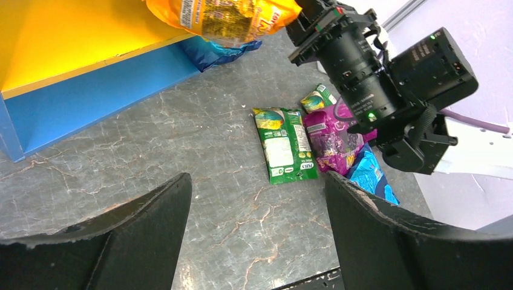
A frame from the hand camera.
Question: Check the length of the smaller green packet at 287,150.
Answer: Estimated 15.9cm.

Question: From the camera's point of view, is the yellow board at 66,36 or the smaller green packet at 287,150 farther away?
Answer: That's the smaller green packet.

Question: Judging from the image, how far is the purple candy bag at 337,145 from the smaller green packet at 287,150?
Answer: I get 11.7cm.

